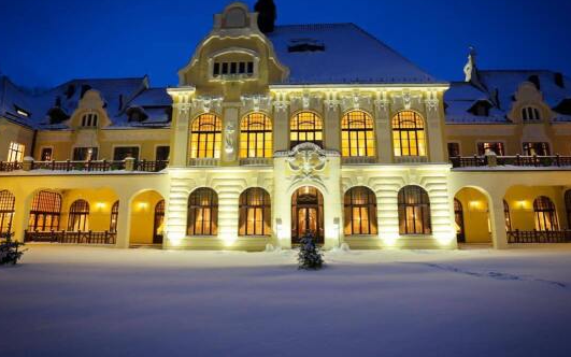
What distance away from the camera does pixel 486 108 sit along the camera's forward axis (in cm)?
2847

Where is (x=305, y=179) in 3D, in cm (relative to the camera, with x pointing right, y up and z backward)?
(139, -1, -2182)

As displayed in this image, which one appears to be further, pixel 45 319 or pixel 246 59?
pixel 246 59

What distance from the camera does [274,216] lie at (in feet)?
72.0

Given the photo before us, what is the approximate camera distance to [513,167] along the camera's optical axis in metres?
22.3

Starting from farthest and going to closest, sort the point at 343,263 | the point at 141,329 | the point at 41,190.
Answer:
the point at 41,190 → the point at 343,263 → the point at 141,329

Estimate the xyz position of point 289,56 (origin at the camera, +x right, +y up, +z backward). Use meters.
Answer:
(0.38, 10.03, -26.52)

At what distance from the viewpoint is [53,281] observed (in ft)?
33.1

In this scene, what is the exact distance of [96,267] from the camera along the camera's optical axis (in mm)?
13289

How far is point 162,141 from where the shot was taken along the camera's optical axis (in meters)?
28.9

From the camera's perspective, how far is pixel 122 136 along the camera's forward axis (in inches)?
1149

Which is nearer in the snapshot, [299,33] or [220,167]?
[220,167]

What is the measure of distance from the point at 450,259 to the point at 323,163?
31.9ft

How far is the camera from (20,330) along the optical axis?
5.66 metres

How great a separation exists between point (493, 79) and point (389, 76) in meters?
15.8

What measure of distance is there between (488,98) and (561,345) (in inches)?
1231

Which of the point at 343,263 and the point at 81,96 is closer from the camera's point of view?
the point at 343,263

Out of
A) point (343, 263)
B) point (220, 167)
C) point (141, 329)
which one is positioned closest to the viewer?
point (141, 329)

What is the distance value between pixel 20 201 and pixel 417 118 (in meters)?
29.6

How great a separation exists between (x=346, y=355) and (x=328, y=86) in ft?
68.7

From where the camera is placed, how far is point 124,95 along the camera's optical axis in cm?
3239

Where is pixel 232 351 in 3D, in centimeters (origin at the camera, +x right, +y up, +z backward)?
(-73, -241, -470)

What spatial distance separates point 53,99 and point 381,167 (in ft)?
105
